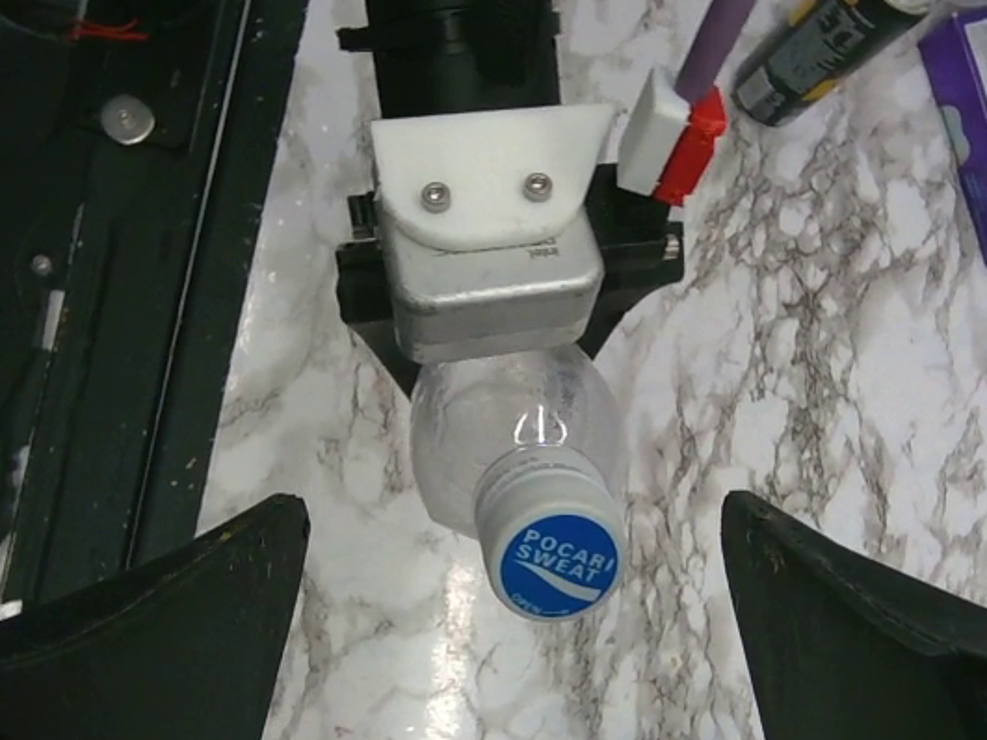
> Is the purple box located at [971, 56] more likely than the bottle cap located at [549, 521] to fit entirely within the robot hand? Return JSON.
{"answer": "no"}
> Someone mistakenly called the smaller of these two the bigger one. Which did they call bigger, the bottle cap located at [549, 521] or the purple box located at [971, 56]? Return JSON.
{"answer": "the bottle cap"}
